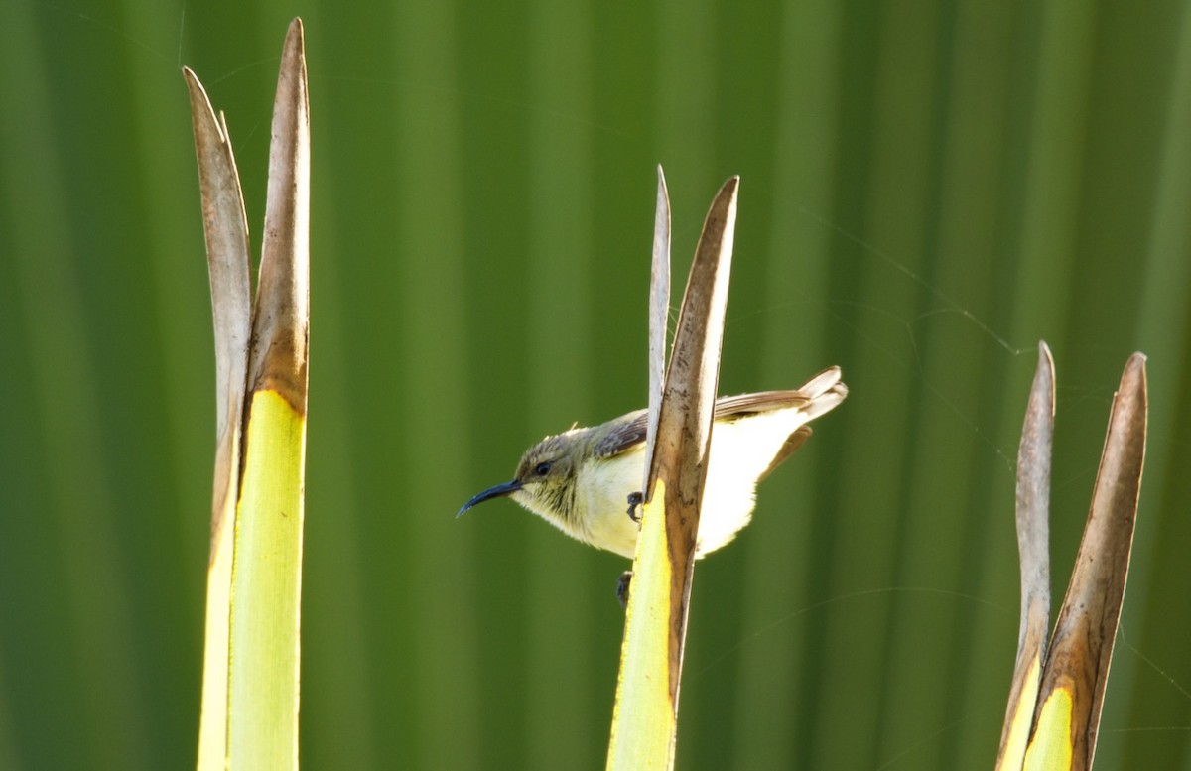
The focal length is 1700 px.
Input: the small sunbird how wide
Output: The real width of the small sunbird is roughly 0.038 m.
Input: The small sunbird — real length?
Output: Based on the photo, the length of the small sunbird is estimated at 0.098 m.
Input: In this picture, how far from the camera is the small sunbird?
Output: From where the picture was taken, the small sunbird is about 0.423 m away.
